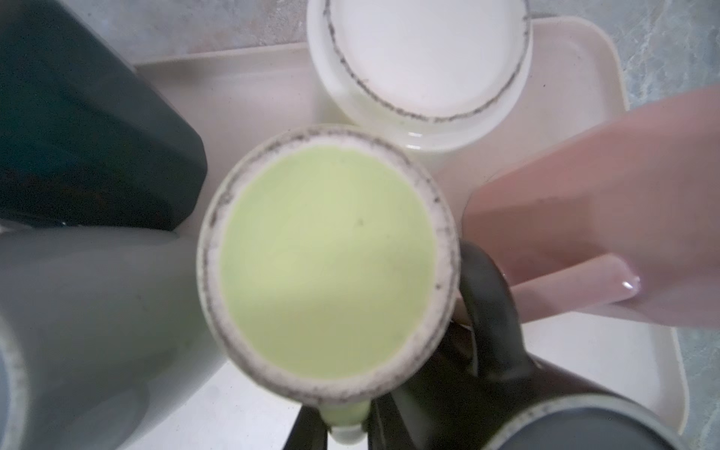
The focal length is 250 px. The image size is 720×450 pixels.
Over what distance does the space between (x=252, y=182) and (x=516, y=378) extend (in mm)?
97

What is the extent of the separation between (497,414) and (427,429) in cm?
2.5

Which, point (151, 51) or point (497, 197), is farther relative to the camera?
point (151, 51)

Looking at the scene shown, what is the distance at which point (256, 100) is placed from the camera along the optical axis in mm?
171

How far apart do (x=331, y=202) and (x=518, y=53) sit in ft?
0.27

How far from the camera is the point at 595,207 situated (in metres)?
0.09

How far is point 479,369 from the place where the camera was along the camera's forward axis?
8.6 centimetres

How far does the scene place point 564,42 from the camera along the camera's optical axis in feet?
0.62

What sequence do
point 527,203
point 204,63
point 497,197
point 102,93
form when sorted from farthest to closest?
point 204,63 > point 497,197 > point 527,203 > point 102,93

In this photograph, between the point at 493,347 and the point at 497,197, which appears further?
the point at 497,197

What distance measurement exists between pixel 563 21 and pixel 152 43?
0.958ft

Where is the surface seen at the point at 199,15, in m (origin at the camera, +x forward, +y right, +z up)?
(0.175, -0.103, 0.145)

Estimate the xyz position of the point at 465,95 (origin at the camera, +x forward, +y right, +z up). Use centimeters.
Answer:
(8.2, 3.8, 4.3)

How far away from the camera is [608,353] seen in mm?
175

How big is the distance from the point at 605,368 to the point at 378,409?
200 millimetres

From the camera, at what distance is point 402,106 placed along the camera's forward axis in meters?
0.08

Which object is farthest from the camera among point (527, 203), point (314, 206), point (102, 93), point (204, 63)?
point (204, 63)

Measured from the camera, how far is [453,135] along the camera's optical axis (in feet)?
0.28

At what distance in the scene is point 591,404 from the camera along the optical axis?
70 millimetres

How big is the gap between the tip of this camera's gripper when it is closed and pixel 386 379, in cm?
2.9

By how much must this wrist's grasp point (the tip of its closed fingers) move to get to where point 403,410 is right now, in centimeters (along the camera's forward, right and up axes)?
(0.7, 2.2, -1.4)

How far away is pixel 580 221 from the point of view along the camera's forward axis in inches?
3.70

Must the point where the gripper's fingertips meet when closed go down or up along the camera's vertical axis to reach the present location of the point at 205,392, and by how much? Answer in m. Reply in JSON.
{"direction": "down", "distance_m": 0.037}

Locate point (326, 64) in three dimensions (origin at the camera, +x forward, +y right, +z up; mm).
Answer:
(84, -7, 54)

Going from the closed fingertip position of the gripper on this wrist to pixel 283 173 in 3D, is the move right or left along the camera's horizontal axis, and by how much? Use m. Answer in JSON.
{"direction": "left", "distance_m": 0.018}

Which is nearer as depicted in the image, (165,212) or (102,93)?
(102,93)

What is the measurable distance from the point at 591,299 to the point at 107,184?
190mm
